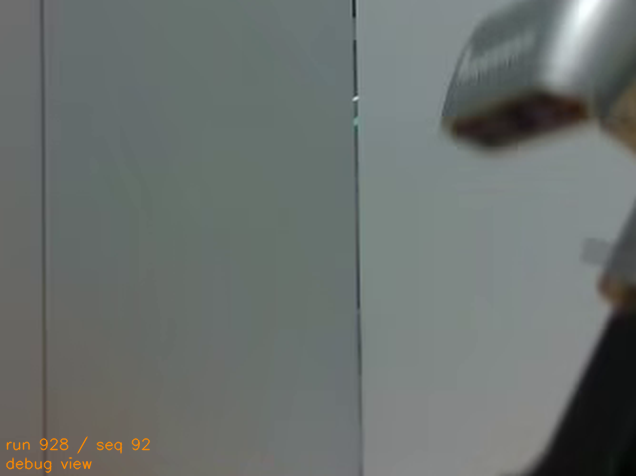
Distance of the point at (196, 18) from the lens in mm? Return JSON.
{"answer_mm": 776}
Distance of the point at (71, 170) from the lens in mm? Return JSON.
{"answer_mm": 656}
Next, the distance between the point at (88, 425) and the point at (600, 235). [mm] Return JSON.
{"answer_mm": 443}
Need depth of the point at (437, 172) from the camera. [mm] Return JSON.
{"answer_mm": 970}
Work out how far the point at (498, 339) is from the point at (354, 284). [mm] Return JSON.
{"answer_mm": 125}
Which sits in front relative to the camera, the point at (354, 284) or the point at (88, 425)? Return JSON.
{"answer": "point at (88, 425)"}
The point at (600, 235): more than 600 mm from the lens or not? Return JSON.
{"answer": true}
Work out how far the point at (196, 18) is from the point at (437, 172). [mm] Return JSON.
{"answer_mm": 281}
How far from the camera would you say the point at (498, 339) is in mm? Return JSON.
{"answer_mm": 956}
